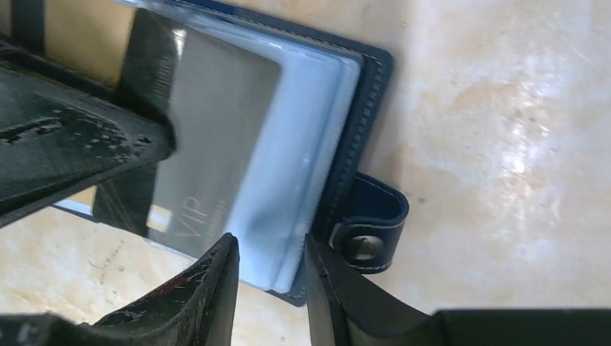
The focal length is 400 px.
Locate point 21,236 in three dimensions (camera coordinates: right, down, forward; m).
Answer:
(-0.152, 0.034, 0.202)

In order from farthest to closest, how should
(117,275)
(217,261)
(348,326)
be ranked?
(117,275)
(217,261)
(348,326)

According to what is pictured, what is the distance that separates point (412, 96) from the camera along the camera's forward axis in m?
0.135

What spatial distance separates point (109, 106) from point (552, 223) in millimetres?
153

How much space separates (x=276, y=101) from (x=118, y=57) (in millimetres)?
62

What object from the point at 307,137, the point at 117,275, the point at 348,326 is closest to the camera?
the point at 348,326

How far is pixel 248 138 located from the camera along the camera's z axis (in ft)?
0.467

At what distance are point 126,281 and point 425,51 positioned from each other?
0.168 meters

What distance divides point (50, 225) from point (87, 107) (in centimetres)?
10.1

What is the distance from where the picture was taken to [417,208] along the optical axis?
0.476 ft

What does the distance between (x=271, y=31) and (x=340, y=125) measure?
3.9 cm

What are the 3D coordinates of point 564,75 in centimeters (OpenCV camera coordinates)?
(7.7, -2.9, 12.3)

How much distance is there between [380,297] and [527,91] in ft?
0.275

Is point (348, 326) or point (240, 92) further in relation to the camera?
point (240, 92)

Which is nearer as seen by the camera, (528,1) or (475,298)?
(528,1)

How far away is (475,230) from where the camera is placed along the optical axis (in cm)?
14.2

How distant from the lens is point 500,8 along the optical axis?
0.122 m

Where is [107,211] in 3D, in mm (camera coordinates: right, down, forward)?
(-83, 16, 162)

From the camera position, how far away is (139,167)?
0.153 metres

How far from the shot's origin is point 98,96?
14.3 centimetres

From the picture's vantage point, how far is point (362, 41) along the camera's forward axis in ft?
0.440

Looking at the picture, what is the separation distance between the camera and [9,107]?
0.118m

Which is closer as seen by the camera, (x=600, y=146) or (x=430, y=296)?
(x=600, y=146)
